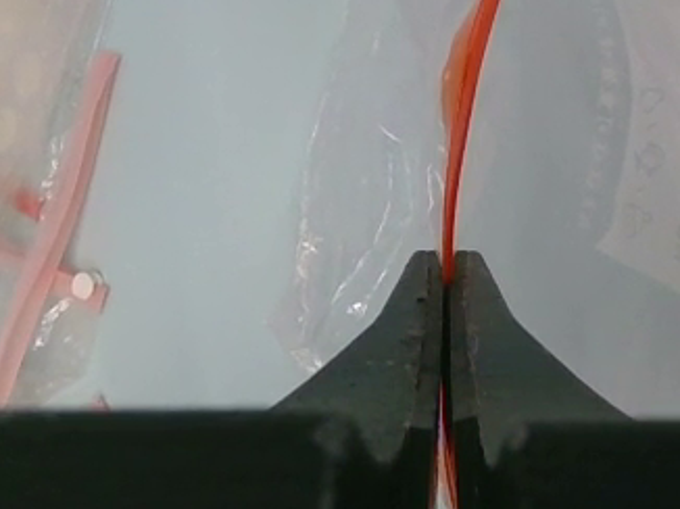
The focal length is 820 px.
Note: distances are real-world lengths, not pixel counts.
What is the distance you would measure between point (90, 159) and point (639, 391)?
327mm

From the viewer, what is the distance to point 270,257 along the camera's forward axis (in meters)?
0.393

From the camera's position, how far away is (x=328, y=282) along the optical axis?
370mm

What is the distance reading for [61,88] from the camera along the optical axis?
491 millimetres

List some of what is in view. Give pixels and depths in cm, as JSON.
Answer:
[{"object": "bag", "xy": [618, 42], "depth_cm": 28.2}, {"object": "zipper", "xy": [487, 17], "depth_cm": 31.8}]

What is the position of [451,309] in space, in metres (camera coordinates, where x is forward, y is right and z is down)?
(0.116, 0.015, 0.007)

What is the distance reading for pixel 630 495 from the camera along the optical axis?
0.109ft

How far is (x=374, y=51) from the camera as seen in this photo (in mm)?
356

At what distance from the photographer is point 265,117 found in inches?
15.60

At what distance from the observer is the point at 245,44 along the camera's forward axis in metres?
0.407

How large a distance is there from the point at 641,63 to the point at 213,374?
0.248 m

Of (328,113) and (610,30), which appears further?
(328,113)

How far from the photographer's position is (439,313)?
114 mm

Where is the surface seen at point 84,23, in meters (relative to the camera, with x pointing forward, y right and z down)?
(0.483, -0.146, -0.134)

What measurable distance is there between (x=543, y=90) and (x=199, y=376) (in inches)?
8.72

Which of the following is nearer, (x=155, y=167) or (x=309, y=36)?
(x=309, y=36)

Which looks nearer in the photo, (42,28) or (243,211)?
(243,211)

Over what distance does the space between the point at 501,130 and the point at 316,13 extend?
0.387 feet
